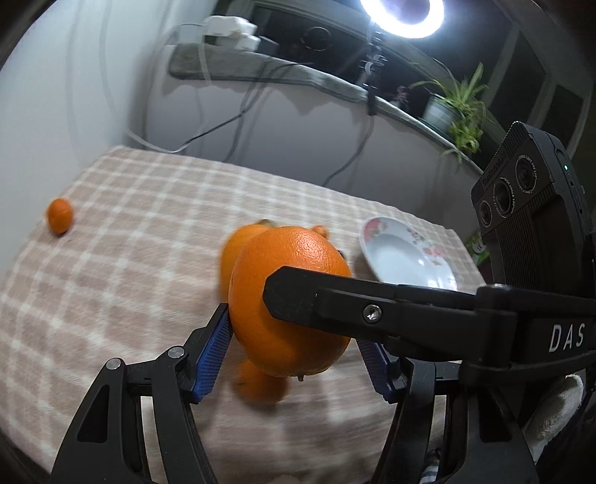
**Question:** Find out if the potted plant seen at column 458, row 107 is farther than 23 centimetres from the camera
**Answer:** Yes

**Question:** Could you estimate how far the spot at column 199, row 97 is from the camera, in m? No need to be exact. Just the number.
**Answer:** 0.39

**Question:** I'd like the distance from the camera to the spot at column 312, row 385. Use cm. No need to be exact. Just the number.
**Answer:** 16

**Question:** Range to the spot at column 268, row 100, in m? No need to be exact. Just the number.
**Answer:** 0.41

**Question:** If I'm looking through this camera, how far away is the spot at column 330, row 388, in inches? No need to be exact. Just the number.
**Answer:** 6

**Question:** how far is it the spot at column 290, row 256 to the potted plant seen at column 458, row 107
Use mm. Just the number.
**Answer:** 684

